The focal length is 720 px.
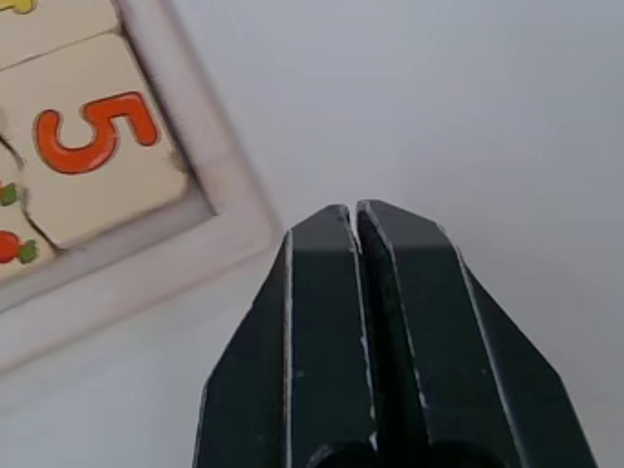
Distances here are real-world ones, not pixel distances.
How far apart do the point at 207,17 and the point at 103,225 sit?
0.05 m

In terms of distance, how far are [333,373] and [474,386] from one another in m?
0.01

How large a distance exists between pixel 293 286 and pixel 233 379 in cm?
1.2

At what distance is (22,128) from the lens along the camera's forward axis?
12.6 cm

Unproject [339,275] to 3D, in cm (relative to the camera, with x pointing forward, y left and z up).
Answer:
(7.7, -0.3, -0.4)

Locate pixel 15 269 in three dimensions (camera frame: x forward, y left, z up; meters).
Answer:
(0.119, 0.051, -0.006)

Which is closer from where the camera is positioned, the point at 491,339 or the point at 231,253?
the point at 491,339

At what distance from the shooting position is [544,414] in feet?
0.21

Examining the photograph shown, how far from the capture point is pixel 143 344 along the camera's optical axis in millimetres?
123

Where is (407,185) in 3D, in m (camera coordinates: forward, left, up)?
(0.136, -0.018, 0.009)

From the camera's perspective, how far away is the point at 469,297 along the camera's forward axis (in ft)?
0.24

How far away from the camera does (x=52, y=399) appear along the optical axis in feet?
0.39

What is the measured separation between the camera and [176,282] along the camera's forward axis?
0.12 meters

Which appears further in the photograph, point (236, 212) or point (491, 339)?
point (236, 212)

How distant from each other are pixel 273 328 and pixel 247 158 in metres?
0.07

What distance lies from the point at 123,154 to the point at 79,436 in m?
0.05

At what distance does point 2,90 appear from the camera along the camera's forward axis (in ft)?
0.42

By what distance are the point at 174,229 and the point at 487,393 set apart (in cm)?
7.6

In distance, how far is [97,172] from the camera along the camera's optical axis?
12.7 centimetres

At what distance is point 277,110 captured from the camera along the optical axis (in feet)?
0.45
